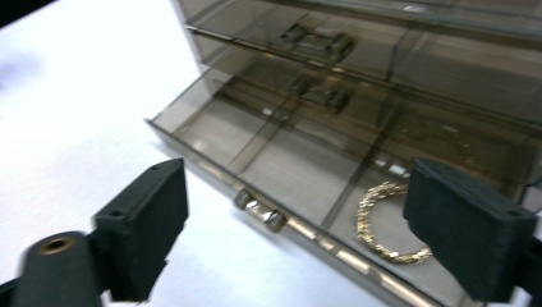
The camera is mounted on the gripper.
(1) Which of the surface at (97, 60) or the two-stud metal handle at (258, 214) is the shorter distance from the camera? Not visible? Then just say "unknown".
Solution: The two-stud metal handle at (258, 214).
